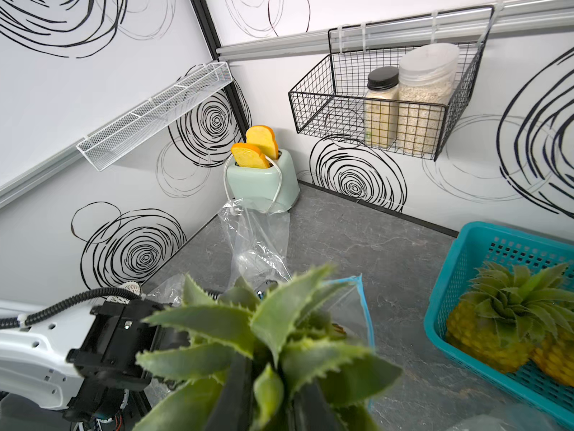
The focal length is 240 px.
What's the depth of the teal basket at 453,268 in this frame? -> 45.5 cm
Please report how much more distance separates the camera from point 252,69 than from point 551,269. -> 40.7 cm
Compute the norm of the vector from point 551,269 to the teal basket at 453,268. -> 14.1 cm
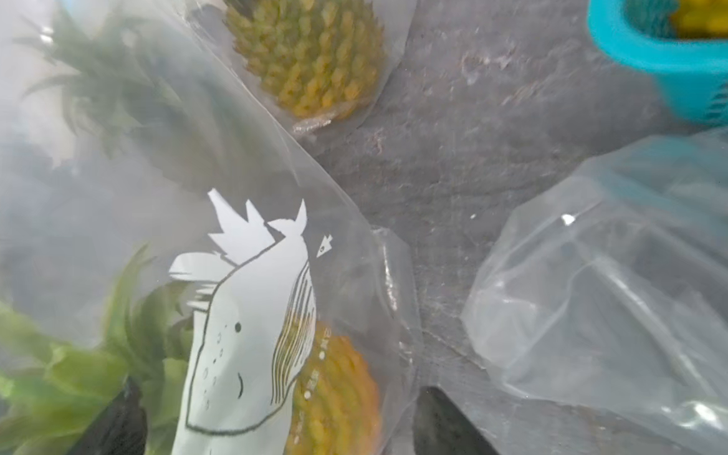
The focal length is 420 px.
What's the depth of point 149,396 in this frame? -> 15.1 cm
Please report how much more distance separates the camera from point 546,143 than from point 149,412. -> 16.4 cm
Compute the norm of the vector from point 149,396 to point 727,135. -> 32.1 cm
